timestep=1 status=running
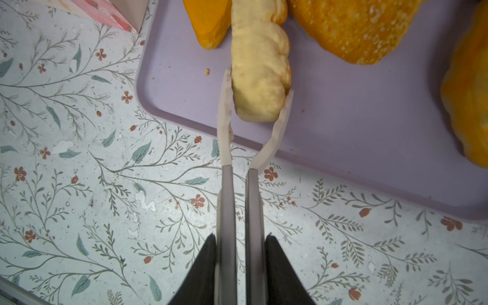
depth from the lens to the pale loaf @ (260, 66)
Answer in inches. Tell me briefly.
About 5.1 in.

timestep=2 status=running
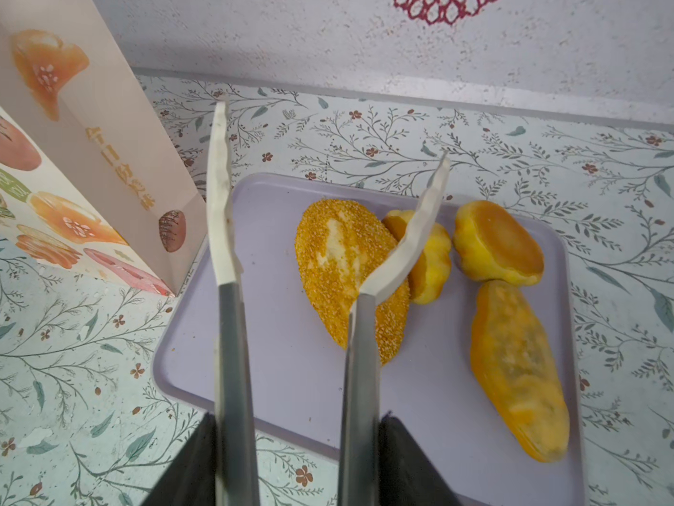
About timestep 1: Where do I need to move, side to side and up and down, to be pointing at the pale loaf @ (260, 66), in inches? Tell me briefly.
0.6 in right and 3.2 in up.

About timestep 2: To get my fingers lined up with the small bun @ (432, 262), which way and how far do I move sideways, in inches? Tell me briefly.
4.7 in right to line up with the small bun @ (432, 262).

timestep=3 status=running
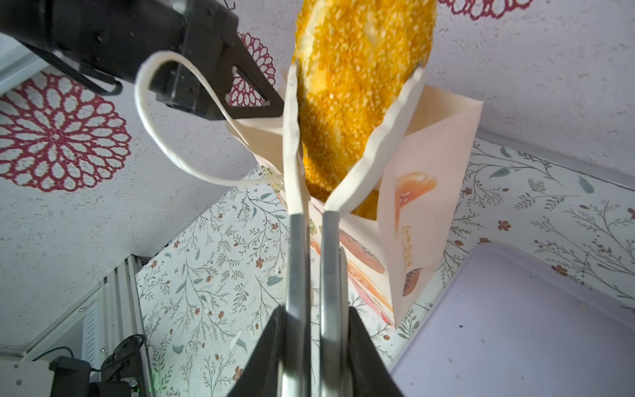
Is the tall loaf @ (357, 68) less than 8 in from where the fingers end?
Yes

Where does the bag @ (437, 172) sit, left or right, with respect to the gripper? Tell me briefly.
I'd say right.

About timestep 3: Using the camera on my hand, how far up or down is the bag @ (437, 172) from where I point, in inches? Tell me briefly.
Estimate: 1.2 in up.

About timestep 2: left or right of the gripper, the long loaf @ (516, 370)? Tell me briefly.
Right!

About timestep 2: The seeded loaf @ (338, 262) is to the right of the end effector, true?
Yes

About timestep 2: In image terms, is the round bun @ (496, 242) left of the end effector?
No

